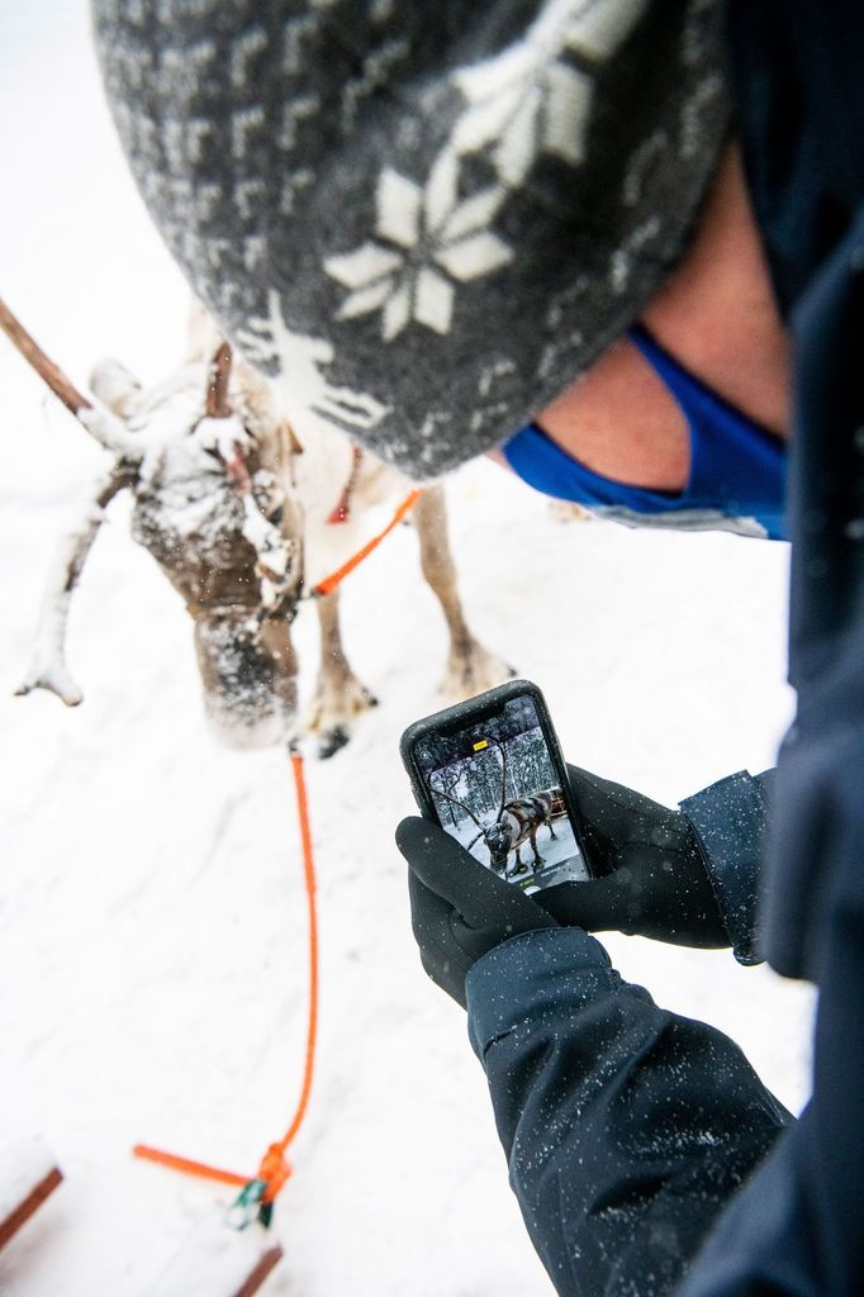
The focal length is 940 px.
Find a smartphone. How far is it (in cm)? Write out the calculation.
Location: (498, 784)
Opposite edges: (451, 708), (560, 882)
Apparent span = sqrt((560 - 451)**2 + (882 - 708)**2) = 205 px
Real span ~ 14.6 cm
Depth = focal length * real span / apparent span = 940 * 14.6 / 205 = 66.9 cm
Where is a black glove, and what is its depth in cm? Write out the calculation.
Location: (636, 869)
Opposite edges: (569, 765), (703, 944)
Apparent span = sqrt((703 - 569)**2 + (944 - 765)**2) = 224 px
Real span ~ 15.4 cm
Depth = focal length * real span / apparent span = 940 * 15.4 / 224 = 64.6 cm
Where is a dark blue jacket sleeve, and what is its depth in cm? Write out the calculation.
Location: (735, 851)
Opposite edges: (730, 774), (743, 963)
Apparent span = sqrt((743 - 730)**2 + (963 - 774)**2) = 189 px
Real span ~ 12.2 cm
Depth = focal length * real span / apparent span = 940 * 12.2 / 189 = 60.7 cm
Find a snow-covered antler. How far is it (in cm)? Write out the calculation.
Location: (62, 594)
Opposite edges: (39, 688), (114, 465)
Apparent span = sqrt((114 - 39)**2 + (688 - 465)**2) = 235 px
Real span ~ 24.1 cm
Depth = focal length * real span / apparent span = 940 * 24.1 / 235 = 96.4 cm
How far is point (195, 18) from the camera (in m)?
0.307
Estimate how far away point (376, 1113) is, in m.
0.949
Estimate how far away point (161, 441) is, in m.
0.993
